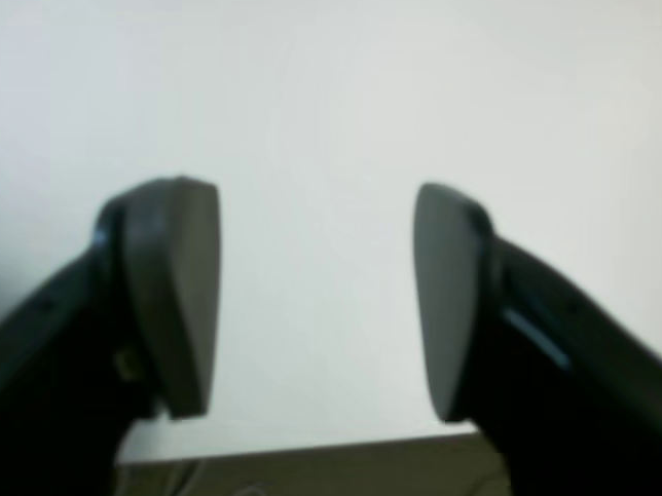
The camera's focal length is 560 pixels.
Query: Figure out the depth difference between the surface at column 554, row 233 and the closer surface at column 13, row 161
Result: ~4.1 cm
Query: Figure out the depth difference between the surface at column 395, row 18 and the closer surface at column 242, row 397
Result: ~4.6 cm
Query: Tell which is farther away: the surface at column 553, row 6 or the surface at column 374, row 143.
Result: the surface at column 553, row 6
